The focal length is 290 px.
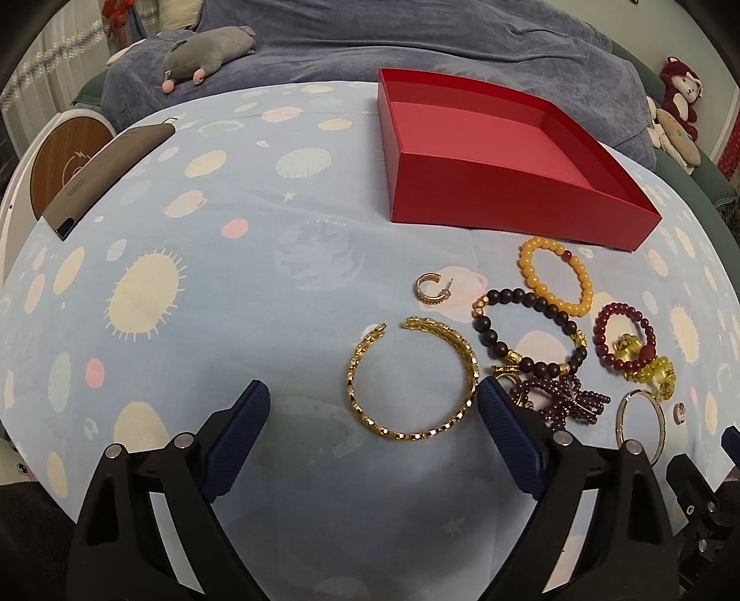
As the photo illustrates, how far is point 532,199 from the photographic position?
150 millimetres

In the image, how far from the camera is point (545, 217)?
0.162 metres

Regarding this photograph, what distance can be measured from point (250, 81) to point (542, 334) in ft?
3.197

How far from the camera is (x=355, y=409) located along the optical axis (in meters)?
0.116

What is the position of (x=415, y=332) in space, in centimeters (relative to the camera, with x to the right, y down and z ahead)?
(2.2, 1.6, 13.7)

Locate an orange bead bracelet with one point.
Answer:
[555,274]

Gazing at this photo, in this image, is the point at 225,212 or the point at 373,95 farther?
the point at 373,95

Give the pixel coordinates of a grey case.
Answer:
(110,170)

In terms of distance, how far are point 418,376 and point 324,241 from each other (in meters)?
0.094

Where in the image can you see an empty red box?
[490,138]

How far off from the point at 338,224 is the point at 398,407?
0.371 feet

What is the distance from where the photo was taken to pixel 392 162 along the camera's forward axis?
6.42 inches

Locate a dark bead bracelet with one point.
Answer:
(527, 333)

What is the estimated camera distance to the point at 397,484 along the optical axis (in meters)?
0.100

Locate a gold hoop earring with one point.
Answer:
(427, 287)

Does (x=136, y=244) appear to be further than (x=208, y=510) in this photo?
Yes

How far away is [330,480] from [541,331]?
0.131m

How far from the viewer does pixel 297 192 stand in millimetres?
189

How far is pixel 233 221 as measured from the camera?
173 millimetres

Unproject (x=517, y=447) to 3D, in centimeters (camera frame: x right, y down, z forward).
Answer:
(4.7, 4.7, 7.3)

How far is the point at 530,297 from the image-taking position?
14.3cm

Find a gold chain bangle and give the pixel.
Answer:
(411, 378)

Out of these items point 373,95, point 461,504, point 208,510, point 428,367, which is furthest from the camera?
point 373,95
